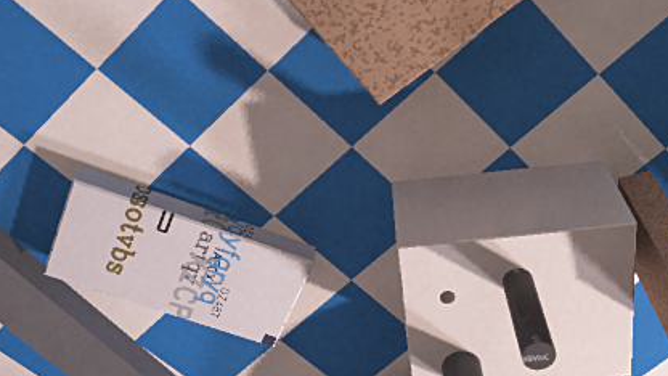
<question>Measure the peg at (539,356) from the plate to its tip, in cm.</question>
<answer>3.8</answer>
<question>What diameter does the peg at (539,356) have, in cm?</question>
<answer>1.0</answer>
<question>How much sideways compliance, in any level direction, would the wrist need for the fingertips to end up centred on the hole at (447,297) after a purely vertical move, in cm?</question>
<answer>7.6</answer>
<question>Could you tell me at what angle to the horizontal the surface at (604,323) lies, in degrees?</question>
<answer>0</answer>
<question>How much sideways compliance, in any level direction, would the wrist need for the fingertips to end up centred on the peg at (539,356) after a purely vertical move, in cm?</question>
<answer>8.5</answer>
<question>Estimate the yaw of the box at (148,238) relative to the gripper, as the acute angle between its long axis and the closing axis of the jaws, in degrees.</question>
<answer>23</answer>
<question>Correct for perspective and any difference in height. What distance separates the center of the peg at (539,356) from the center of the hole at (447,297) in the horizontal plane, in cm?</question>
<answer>2.4</answer>
